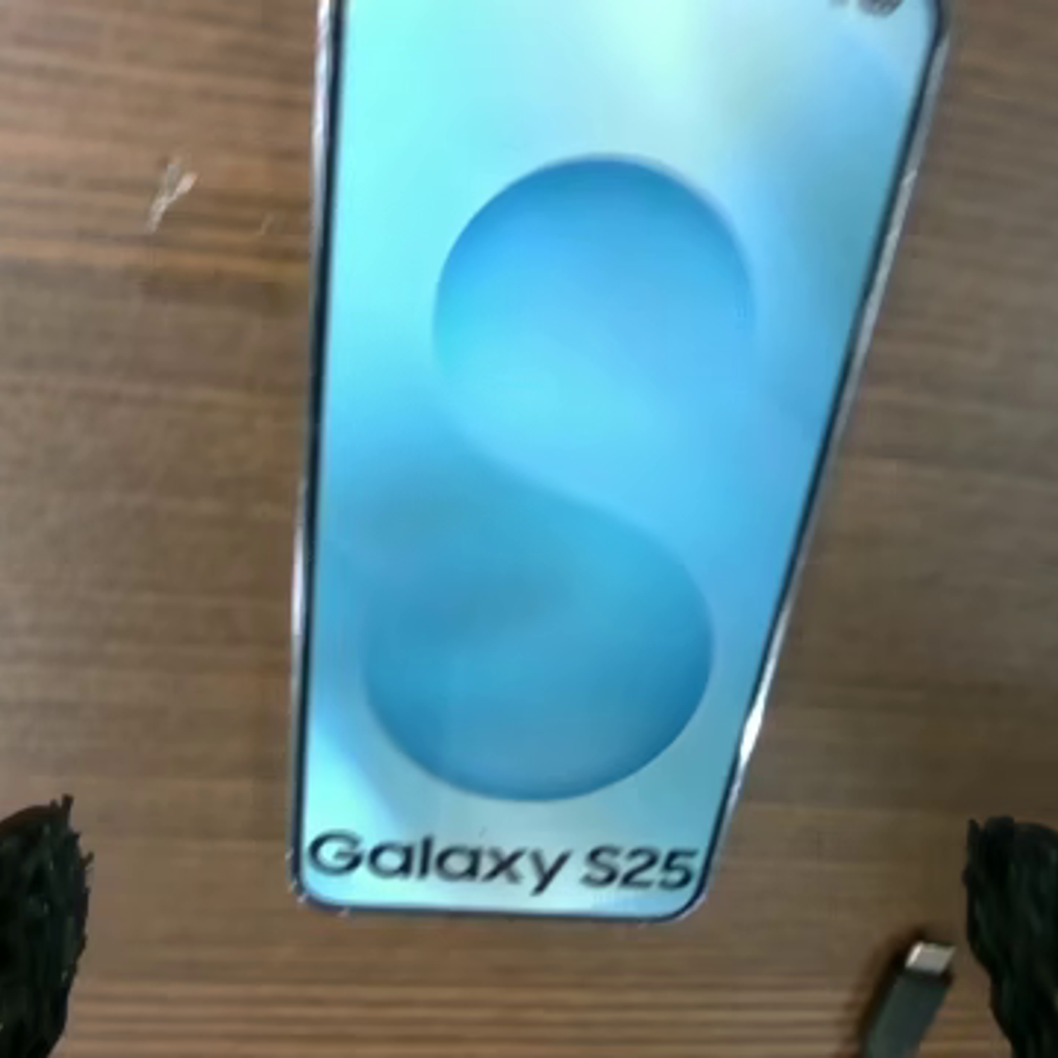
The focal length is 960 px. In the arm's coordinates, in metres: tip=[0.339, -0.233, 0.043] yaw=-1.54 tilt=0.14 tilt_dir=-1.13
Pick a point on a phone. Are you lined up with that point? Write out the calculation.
Phone: pixel (618, 166)
Going straight down, the gripper lands at: (499, 643)
Error right in the image: about 0.014 m
Error up in the image: about 0.064 m
Image right, in the arm's axes = (cos(yaw), sin(yaw)) = (cos(-1.54), sin(-1.54)) = (0.031, -1.000)
Image up, in the arm's axes = (-sin(yaw), cos(yaw)) = (1.000, 0.031)
Move = error right * image right + error up * image up = 0.014 * (0.031, -1.000) + 0.064 * (1.000, 0.031) = (0.064, -0.012) m
Goal = tip + move = (0.339, -0.233) + (0.064, -0.012) = (0.403, -0.245) m
Distance to move = sqrt(0.064^2 + (-0.012)^2) = 0.065 m
Lined up (within 0.02 m)? 0.065 >= 0.02, so no
